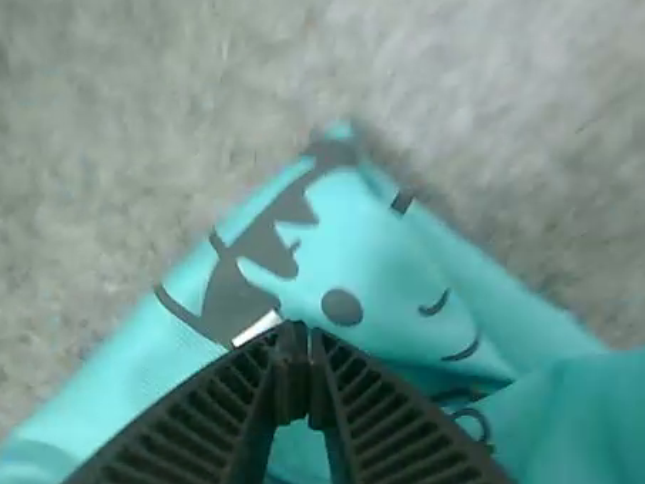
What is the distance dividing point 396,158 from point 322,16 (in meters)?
0.045

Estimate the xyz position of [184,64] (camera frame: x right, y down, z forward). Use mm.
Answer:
(-38, -49, 180)

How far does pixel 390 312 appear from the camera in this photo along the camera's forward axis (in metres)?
0.150

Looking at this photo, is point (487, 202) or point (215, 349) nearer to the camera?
point (215, 349)

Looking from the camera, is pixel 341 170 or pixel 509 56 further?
pixel 509 56

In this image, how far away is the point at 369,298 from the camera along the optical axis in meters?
0.151

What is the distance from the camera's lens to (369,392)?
4.27 inches

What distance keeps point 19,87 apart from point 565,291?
165 millimetres

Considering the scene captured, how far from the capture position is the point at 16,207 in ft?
0.600

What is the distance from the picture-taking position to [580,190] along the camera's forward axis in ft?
0.608

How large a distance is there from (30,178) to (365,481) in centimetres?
13.7

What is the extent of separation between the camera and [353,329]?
15.0 cm

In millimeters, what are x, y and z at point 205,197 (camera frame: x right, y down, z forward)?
(-33, -13, 183)

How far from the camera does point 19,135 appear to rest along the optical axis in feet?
0.593

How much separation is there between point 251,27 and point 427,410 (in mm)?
121

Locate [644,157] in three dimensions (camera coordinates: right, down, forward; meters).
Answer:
(0.094, -0.025, 0.185)

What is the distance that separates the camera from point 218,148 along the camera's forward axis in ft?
0.598

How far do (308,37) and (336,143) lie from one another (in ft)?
0.110

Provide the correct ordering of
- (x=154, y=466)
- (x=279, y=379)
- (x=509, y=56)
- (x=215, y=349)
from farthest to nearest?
(x=509, y=56) → (x=215, y=349) → (x=279, y=379) → (x=154, y=466)

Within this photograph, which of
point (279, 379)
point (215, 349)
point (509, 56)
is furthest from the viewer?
point (509, 56)

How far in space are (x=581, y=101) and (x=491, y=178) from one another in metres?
0.034

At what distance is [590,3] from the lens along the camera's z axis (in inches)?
7.11
